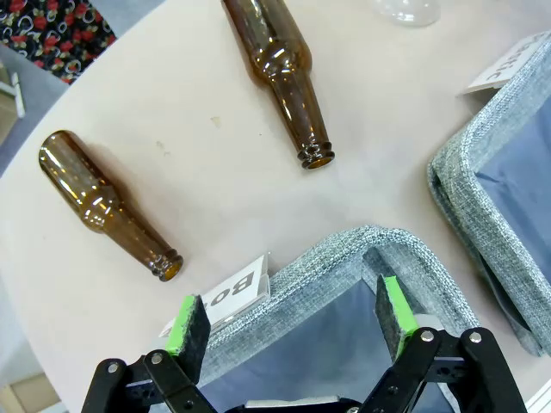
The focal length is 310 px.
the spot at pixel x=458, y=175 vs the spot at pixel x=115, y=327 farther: spot at pixel x=115, y=327
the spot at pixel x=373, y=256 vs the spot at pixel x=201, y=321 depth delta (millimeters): 81
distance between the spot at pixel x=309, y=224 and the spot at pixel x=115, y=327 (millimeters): 217
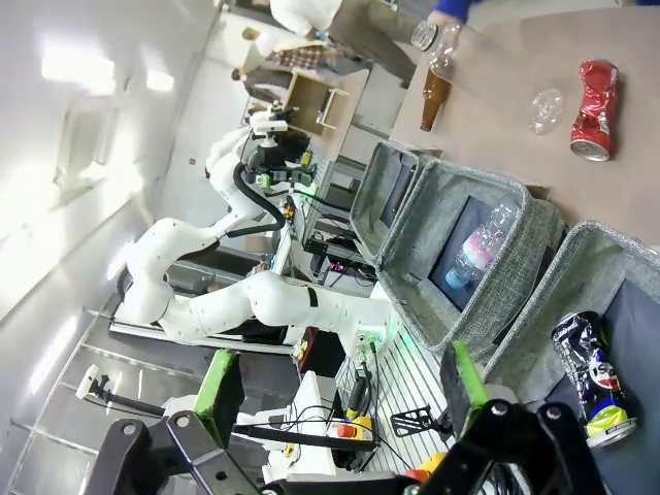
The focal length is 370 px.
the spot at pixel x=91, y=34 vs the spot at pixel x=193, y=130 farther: spot at pixel x=193, y=130
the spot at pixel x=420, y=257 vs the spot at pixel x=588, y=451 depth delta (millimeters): 595
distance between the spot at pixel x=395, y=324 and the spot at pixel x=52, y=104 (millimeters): 2531
